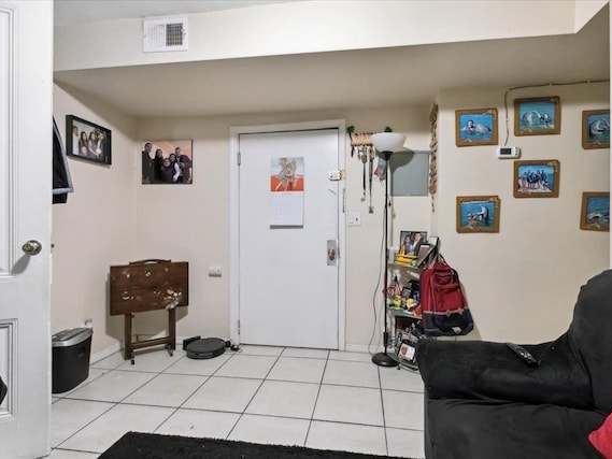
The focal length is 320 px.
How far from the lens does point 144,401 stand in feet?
6.67

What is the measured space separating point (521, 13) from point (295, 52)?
1.24 metres

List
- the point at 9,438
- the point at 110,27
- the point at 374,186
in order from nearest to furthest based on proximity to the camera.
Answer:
1. the point at 9,438
2. the point at 110,27
3. the point at 374,186

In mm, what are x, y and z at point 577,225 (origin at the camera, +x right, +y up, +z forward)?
(1868, 30, 2132)

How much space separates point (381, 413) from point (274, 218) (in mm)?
1712

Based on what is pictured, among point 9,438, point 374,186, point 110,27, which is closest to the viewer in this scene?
point 9,438

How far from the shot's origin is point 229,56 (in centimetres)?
197

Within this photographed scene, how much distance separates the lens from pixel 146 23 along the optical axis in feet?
6.72

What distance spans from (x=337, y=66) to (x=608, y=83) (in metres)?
1.84

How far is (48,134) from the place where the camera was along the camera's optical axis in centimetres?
154

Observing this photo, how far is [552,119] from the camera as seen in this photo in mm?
2149

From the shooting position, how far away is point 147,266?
265cm

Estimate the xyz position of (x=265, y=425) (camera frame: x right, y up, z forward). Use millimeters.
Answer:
(-221, -1070, 1757)

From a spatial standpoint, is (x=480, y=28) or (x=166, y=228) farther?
(x=166, y=228)

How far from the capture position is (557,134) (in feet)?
7.04

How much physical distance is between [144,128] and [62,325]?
1813mm

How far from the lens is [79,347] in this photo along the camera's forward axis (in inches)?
86.9

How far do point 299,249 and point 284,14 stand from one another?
5.70 ft

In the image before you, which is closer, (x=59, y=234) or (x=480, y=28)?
(x=480, y=28)

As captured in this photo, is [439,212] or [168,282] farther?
[168,282]

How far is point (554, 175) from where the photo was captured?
7.03 feet

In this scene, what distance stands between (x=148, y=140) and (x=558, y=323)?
369cm

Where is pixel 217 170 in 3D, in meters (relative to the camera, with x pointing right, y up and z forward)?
(-0.81, 0.54, 2.97)
